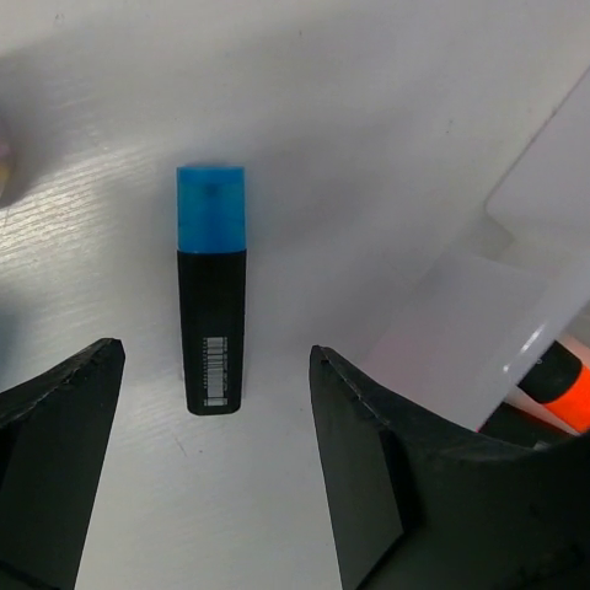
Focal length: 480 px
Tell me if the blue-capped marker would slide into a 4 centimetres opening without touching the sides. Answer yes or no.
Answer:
yes
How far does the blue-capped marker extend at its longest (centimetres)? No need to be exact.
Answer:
about 10 centimetres
